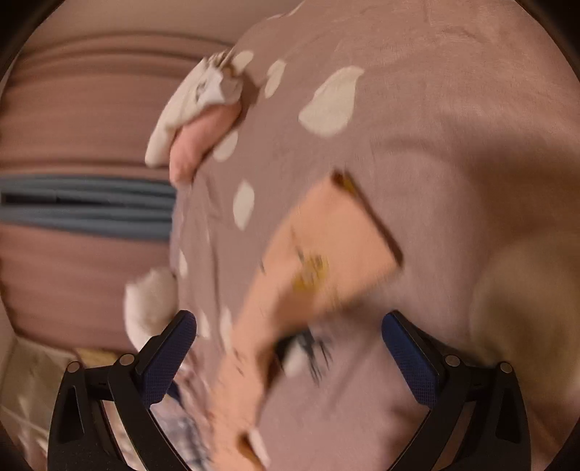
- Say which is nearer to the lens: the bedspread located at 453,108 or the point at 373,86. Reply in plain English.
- That would be the bedspread located at 453,108.
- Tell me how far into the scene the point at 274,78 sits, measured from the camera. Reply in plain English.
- Its depth is about 25.2cm.
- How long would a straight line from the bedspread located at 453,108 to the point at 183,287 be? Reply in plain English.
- I get 63.1cm.
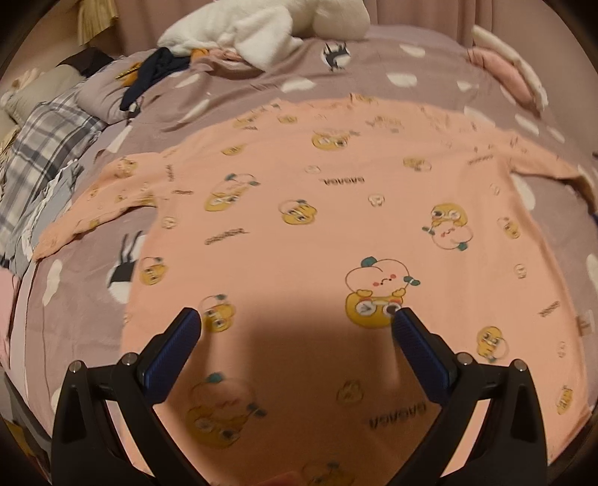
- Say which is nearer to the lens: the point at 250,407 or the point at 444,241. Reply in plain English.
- That would be the point at 250,407.
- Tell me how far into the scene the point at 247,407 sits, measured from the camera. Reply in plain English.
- Its depth is about 9.2cm.
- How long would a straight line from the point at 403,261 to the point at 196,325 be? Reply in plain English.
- I get 12.0cm.
